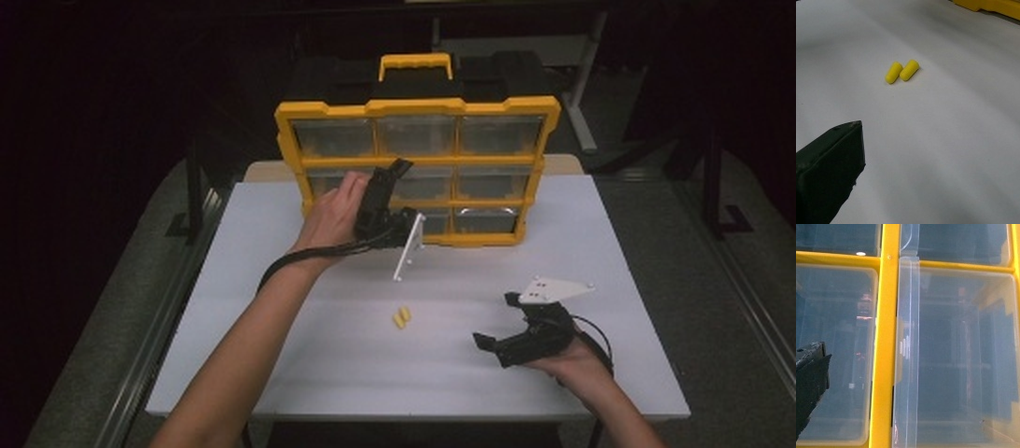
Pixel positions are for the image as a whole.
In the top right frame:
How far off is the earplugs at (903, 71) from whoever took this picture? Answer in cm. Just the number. 22.2
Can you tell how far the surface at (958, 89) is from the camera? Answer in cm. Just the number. 19.7
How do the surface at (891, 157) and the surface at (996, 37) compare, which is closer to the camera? surface at (891, 157)
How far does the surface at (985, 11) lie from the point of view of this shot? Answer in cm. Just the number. 28.2
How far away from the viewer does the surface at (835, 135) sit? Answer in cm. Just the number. 8.1
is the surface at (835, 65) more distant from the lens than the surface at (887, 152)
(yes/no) yes
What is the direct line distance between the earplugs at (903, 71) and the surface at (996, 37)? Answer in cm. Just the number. 12.3
